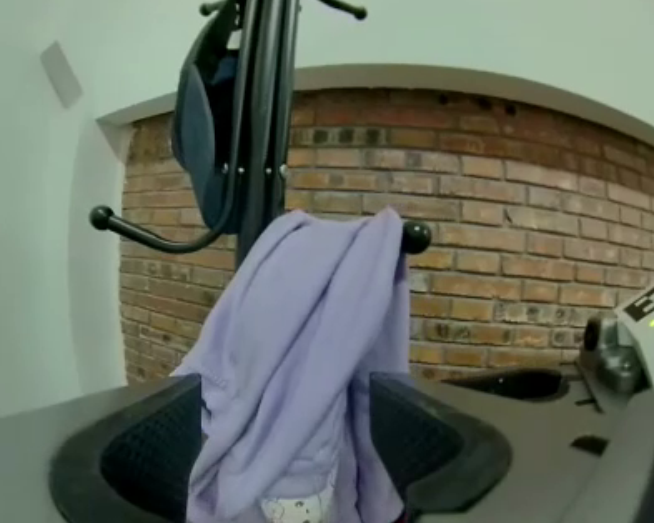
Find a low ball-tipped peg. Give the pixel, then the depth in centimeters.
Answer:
(415, 237), 15.2 centimeters

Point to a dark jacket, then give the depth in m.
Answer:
[207,125], 0.163 m

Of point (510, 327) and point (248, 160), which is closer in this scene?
point (248, 160)

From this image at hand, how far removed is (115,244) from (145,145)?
375mm

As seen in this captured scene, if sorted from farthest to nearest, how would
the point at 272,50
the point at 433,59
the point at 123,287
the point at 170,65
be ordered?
the point at 123,287
the point at 170,65
the point at 433,59
the point at 272,50

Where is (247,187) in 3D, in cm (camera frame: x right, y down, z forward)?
(-6.6, -6.3, 19.9)

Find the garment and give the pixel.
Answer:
(307,367)

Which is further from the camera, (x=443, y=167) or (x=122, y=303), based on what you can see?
(x=122, y=303)

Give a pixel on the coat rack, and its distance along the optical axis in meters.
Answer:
(268, 34), 0.182 meters

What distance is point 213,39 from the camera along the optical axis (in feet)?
0.598

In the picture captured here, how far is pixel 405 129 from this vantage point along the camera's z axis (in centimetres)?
58.0

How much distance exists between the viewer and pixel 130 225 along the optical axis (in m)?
0.165

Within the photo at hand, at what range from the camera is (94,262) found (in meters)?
0.627

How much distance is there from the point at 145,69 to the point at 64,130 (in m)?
0.362

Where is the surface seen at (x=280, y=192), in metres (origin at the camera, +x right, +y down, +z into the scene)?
(-0.039, -0.060, 0.208)

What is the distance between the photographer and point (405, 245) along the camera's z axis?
0.155 meters

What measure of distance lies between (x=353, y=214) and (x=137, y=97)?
0.712 m

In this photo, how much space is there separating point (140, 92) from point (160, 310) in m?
0.690

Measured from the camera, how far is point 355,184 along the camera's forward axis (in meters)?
0.605

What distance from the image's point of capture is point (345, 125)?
597mm

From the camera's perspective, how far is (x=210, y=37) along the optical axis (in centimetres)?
17.8
